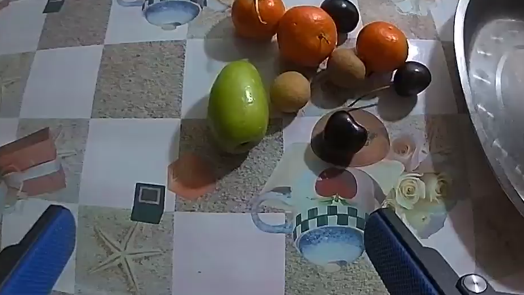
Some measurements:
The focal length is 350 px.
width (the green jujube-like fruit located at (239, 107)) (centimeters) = 3.6
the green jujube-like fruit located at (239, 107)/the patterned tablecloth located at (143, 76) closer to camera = green jujube-like fruit
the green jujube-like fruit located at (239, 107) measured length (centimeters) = 5.6
